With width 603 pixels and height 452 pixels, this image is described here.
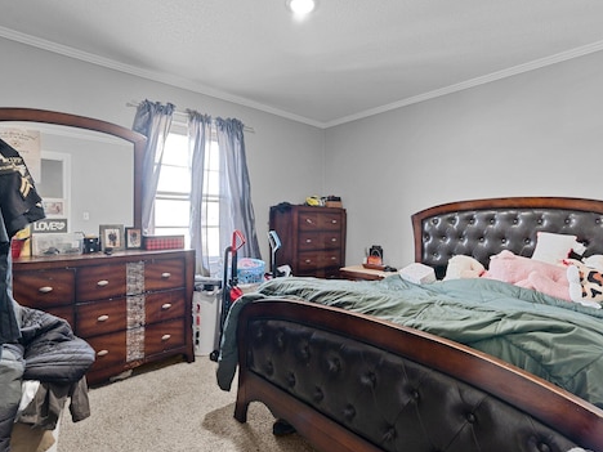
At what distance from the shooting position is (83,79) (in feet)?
9.05

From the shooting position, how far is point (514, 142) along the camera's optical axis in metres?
2.93

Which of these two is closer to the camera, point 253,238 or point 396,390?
point 396,390

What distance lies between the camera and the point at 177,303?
9.23 feet

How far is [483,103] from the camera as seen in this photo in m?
3.11

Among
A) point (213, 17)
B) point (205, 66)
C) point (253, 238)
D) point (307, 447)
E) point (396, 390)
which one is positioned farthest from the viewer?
point (253, 238)

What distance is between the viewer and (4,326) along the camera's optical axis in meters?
1.13

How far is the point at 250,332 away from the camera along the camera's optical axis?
1.91 meters

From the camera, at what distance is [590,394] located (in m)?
0.86

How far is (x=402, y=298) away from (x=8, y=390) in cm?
153

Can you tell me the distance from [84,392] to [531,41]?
3.55 m

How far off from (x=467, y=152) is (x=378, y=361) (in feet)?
8.68

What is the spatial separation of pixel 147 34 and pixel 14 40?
979 millimetres

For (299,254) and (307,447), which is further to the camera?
(299,254)

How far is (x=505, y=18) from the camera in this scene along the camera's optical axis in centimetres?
219

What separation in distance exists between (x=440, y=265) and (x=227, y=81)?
2.75 meters

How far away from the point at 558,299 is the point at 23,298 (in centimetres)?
328

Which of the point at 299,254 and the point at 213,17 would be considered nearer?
the point at 213,17

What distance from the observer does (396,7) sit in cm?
207

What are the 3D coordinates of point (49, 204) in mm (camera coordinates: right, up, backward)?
(-1907, 170, -2580)

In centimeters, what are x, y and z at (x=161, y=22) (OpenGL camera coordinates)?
(-95, 139, -226)

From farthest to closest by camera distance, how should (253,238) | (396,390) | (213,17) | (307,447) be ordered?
1. (253,238)
2. (213,17)
3. (307,447)
4. (396,390)

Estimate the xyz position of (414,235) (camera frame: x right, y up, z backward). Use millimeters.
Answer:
(1209, -91, -3605)
